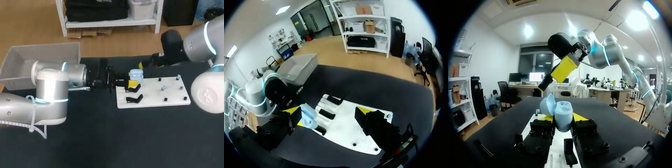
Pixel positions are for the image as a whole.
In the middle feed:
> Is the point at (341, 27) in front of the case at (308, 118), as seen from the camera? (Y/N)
N.
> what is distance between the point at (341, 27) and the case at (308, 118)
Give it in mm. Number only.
1858
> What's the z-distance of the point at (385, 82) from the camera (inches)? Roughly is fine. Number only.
11
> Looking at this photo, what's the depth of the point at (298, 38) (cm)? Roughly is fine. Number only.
365
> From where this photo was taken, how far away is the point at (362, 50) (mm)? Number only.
1698
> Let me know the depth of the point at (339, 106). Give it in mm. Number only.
268
